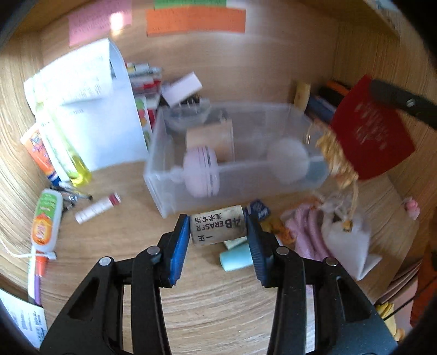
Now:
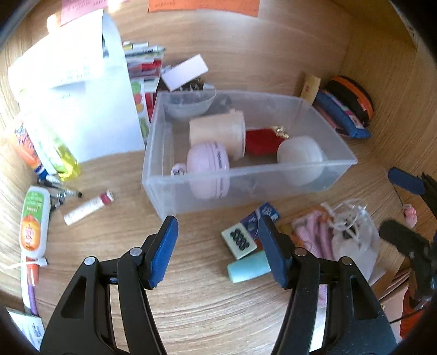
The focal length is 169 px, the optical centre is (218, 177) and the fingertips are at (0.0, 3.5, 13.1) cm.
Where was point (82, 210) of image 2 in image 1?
[92, 210]
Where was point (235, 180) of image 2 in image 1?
[225, 180]
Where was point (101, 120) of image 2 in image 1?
[110, 133]
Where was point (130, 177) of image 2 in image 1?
[136, 182]
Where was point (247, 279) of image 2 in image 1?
[238, 268]
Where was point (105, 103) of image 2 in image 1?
[114, 118]
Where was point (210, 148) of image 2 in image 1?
[203, 154]
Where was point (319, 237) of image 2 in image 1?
[308, 227]
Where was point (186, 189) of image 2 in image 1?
[183, 189]
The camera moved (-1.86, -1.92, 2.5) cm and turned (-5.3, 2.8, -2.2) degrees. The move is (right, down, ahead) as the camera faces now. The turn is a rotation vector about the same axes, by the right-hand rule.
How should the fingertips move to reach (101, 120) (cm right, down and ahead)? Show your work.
Same point in image 1: (110, 133)
Lens distortion: too large to triangulate
Estimated depth ~ 18.1 cm
Right of the camera ~ -16.1 cm
Down from the camera ~ -7.8 cm
Offset = (right, down, depth) - fingertips = (-16.1, -7.8, 18.1) - (0.0, 3.5, 13.1) = (-16.1, -11.3, 5.0) cm
Is that point where the fingertips would close? no
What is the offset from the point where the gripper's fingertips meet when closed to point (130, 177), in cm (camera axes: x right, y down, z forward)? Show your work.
Same point in image 1: (136, 182)
Lens distortion: large, but it has little effect on this depth
With the camera's turn undone = (136, 182) rotated by (5.3, -2.8, 2.2) degrees = (125, 163)
Parallax in y = 163 - 177 = -14 px
Pixels from centre = 163 - 177 = -14 px
Depth = (focal length * move down - pixels from centre * move ahead) / parallax = (169 * (-1.92) - (-14) * 2.5) / (-14) = (-324.48 - (-35)) / (-14) = -289.48 / (-14) = 20.7 cm
Right of the camera ~ -12.0 cm
Down from the camera ~ 0.0 cm
Offset = (right, down, depth) - fingertips = (-12.0, 0.0, 20.7) - (0.0, 3.5, 13.1) = (-12.0, -3.5, 7.6) cm
Is that point where the fingertips would close? no
